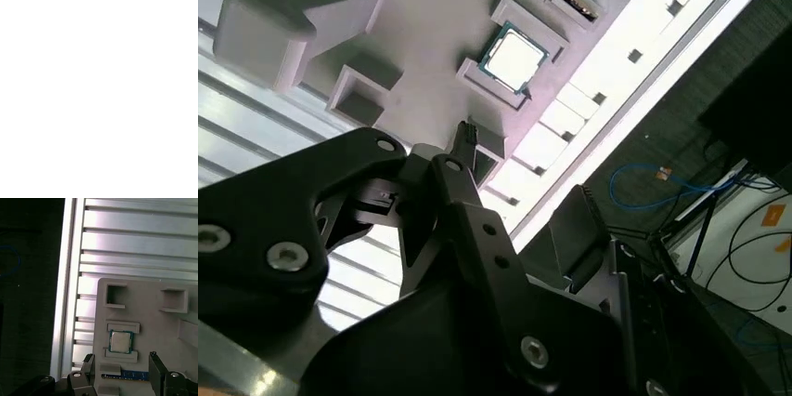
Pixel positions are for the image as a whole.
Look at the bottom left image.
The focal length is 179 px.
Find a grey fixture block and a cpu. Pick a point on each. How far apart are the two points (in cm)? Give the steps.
Grey fixture block: pixel (157, 328), depth ≈ 30.5 cm
Cpu: pixel (120, 342), depth ≈ 29.1 cm
Offset across the image ≈ 6.7 cm
Depth offset = 30.5 - 29.1 = 1.4 cm
Total distance = sqrt(offset across the image^2 + depth offset^2) = sqrt(6.7^2 + 1.4^2) = 6.8 cm
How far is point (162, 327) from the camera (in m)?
0.305
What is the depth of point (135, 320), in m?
0.306
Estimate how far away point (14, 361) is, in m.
1.155
